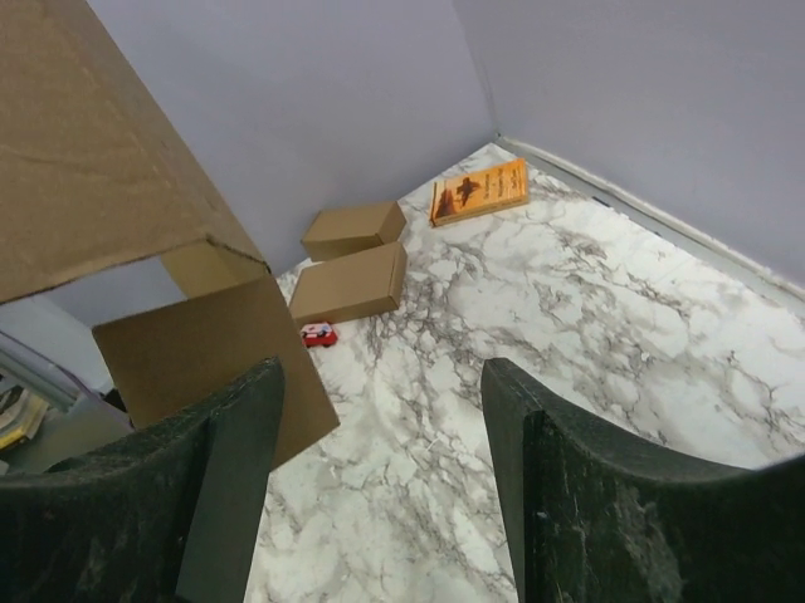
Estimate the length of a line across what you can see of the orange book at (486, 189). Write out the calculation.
True span ≈ 17.4 cm
Edge pixels: (431, 204), (527, 179)
Span in the image = √((527 - 431)² + (204 - 179)²) = 99 px
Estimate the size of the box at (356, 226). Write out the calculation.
True span ≈ 19.8 cm
Edge pixels: (302, 241), (403, 215)
Span in the image = √((403 - 302)² + (241 - 215)²) = 104 px
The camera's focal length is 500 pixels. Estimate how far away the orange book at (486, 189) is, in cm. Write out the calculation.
Depth = focal length × true span / span in the image = 500 × 17.4 / 99 = 87.9 cm
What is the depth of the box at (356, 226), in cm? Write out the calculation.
Depth = focal length × true span / span in the image = 500 × 19.8 / 104 = 95.2 cm
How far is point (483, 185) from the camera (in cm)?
87.8
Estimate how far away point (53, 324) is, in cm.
63.0
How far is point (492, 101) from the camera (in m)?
0.992
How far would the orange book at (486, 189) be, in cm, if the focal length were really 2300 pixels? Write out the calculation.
Depth = focal length × true span / span in the image = 2300 × 17.4 / 99 = 404.2 cm
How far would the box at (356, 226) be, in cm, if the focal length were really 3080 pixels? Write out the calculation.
Depth = focal length × true span / span in the image = 3080 × 19.8 / 104 = 586.4 cm
